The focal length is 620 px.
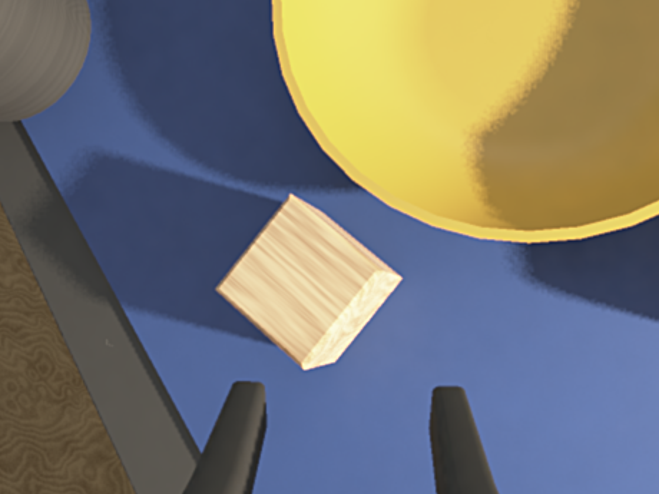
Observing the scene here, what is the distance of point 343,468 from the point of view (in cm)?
20.3

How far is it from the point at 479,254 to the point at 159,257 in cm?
11.3

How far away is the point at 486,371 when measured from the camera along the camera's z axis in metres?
0.19

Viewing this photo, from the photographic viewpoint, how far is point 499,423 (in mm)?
191

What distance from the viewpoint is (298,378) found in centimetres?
21.0

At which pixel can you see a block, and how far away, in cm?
[307, 284], 17.6 cm

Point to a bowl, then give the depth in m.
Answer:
(547, 55), 0.195 m

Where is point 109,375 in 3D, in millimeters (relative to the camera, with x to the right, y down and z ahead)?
(-79, 47, 232)

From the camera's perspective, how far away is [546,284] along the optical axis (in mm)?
192

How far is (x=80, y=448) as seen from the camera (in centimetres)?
68.4

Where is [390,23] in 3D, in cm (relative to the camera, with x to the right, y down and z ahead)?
(2.1, -7.5, 20.9)

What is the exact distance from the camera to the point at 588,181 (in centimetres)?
17.7

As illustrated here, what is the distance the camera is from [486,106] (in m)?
0.20
